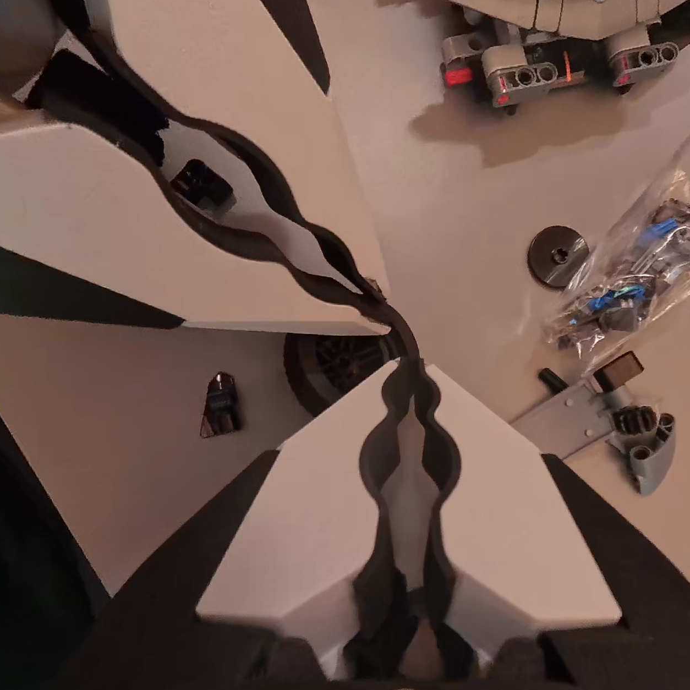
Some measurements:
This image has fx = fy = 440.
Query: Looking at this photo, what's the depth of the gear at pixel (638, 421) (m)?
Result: 0.138 metres.
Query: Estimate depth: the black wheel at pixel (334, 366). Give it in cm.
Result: 15.5 centimetres.
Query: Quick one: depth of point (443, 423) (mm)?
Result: 99 millimetres.
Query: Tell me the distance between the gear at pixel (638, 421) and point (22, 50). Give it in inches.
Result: 7.1 inches.
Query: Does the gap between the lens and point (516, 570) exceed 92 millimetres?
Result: No.
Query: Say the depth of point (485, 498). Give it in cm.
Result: 7.7 centimetres.
